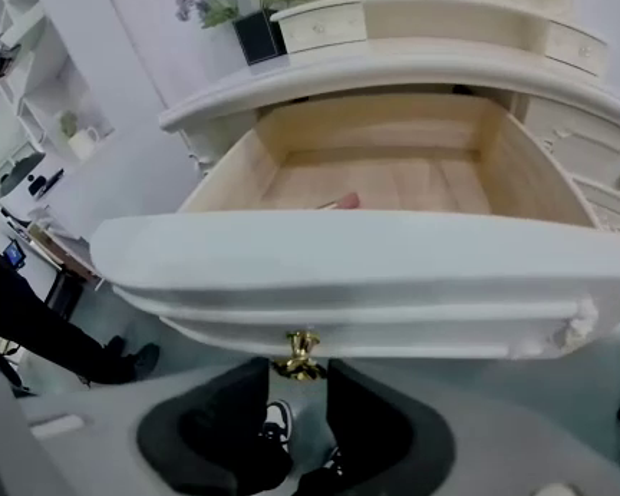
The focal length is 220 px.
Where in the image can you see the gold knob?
(299, 353)

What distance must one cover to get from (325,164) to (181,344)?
3.441 feet

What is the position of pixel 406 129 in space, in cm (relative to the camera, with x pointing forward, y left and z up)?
(27.9, -14.0, 17.1)

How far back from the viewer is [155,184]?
0.775 metres

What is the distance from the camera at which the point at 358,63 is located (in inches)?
6.98

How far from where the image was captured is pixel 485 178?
0.768 feet

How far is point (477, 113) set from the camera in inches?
9.11

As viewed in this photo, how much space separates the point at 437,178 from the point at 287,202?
0.627 ft

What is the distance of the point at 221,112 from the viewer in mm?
240

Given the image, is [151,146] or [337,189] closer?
[337,189]

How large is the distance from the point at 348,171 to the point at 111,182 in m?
0.839

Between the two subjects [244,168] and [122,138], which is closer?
[244,168]

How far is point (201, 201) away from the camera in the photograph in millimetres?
188

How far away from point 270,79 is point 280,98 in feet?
0.077

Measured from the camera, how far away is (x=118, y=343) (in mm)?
919

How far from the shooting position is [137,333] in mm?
969

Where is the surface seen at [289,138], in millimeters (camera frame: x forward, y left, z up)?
(323, 32, 175)

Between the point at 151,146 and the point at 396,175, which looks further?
the point at 151,146
